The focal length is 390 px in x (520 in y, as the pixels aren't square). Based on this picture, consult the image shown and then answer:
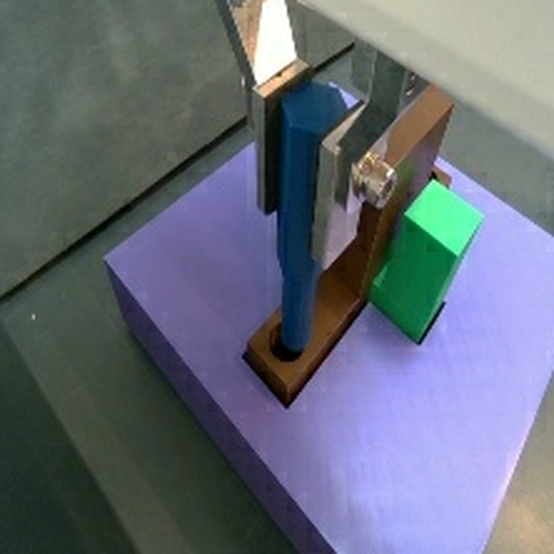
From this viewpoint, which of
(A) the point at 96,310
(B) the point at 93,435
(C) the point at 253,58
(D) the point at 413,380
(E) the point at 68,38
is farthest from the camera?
(E) the point at 68,38

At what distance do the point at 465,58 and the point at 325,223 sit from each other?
65mm

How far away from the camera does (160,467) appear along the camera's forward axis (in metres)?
0.232

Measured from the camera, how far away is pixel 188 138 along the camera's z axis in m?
0.367

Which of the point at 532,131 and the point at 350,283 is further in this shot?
the point at 350,283

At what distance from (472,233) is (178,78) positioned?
0.279 m

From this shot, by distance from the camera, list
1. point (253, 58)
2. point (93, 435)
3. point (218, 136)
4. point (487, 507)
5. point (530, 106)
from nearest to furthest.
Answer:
point (530, 106), point (253, 58), point (487, 507), point (93, 435), point (218, 136)

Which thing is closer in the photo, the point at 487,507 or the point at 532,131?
the point at 532,131

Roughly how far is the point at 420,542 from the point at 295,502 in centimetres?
5.7

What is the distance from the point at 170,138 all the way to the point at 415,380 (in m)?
0.263

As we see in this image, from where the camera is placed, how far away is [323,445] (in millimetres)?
190

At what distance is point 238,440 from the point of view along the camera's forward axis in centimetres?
19.9

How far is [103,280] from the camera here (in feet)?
0.986

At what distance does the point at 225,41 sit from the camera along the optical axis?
0.390 m

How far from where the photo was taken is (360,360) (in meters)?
0.215

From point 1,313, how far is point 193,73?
22.1 centimetres

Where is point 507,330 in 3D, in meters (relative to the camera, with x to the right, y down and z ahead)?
(0.138, 0.024, 0.230)

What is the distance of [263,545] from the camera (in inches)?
8.42

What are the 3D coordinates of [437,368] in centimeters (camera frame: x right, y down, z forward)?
(9.0, 3.8, 21.5)

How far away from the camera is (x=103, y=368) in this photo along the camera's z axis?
263mm

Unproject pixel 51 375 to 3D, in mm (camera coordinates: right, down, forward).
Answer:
(-151, 49, 258)

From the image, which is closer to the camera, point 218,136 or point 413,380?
point 413,380

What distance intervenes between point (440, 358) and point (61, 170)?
29.0 centimetres
